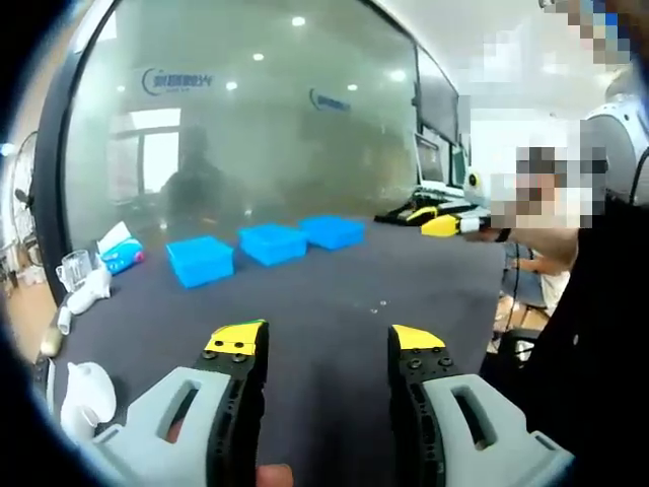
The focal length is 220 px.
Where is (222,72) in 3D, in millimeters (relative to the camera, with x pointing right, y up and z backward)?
(-352, 531, -478)

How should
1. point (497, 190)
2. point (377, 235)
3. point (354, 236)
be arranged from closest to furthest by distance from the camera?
point (497, 190) < point (354, 236) < point (377, 235)

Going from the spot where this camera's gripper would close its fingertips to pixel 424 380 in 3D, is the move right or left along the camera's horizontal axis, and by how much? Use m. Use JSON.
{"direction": "right", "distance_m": 0.035}

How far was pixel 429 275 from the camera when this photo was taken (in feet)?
1.29

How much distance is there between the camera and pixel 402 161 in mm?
1256

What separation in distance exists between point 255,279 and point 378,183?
3.040 ft

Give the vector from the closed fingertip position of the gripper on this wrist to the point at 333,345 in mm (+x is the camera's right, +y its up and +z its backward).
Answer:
(5, -73, -99)

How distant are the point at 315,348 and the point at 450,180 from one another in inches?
63.14

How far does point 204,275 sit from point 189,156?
39.3 cm

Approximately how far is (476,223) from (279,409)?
0.35 meters

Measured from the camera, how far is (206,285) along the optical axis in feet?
1.12

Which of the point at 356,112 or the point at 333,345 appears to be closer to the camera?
the point at 333,345

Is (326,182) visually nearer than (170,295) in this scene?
No

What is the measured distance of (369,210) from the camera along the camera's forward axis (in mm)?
1124

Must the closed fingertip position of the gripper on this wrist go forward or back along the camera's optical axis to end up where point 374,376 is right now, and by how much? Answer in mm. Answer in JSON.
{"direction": "forward", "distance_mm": 52}

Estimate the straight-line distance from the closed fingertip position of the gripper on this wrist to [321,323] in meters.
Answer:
0.15

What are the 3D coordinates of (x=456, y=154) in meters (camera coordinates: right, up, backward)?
(0.930, 0.605, -1.315)

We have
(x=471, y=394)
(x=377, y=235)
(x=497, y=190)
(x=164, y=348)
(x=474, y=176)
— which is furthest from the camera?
(x=377, y=235)

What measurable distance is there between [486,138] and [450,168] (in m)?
0.81

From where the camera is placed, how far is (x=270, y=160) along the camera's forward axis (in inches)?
27.32

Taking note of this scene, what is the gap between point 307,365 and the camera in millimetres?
192

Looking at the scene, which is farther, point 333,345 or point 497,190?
point 497,190

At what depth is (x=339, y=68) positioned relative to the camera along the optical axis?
77.3 centimetres

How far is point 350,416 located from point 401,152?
1358mm

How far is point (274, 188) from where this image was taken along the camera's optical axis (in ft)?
2.40

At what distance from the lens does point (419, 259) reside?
0.48 metres

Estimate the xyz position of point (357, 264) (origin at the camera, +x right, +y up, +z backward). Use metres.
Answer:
(0.056, -0.059, -0.459)
